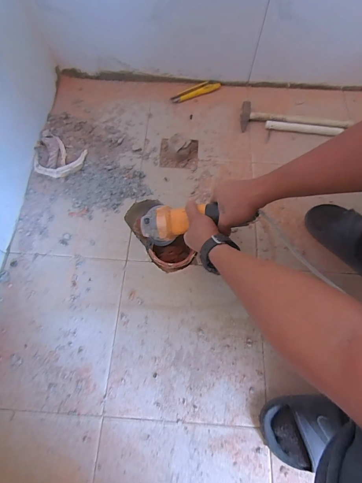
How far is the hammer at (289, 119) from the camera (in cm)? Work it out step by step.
Opposite edges: (240, 126), (353, 122)
Physical size across the line of sight ≈ 32.1 cm
Size in the image = sqrt((353 - 240)^2 + (126 - 122)^2) = 113 px
Focal length ≈ 260 px
Distance = focal length * physical size / size in the image = 260 * 32.1 / 113 = 73.9 cm
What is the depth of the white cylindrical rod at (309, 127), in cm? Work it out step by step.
Opposite edges: (264, 125), (341, 132)
Physical size across the line of sight ≈ 21.6 cm
Size in the image = sqrt((341 - 264)^2 + (132 - 125)^2) = 77 px
Distance = focal length * physical size / size in the image = 260 * 21.6 / 77 = 72.9 cm
